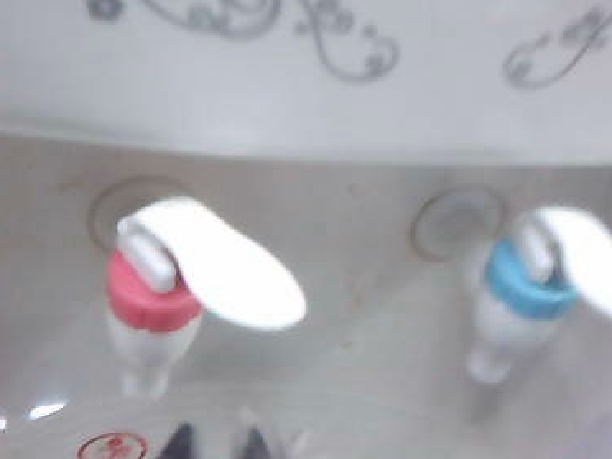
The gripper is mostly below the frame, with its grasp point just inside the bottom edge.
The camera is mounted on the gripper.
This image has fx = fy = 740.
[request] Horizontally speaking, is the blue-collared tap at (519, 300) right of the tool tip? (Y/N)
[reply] Y.
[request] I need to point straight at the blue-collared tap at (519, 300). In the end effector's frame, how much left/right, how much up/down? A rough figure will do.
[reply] You'd move 7 centimetres to the right and 6 centimetres down.
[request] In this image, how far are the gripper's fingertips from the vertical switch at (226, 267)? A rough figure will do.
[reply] 6 centimetres, roughly.
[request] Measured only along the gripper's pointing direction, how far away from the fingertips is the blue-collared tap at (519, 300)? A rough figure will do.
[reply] Approx. 9 centimetres.
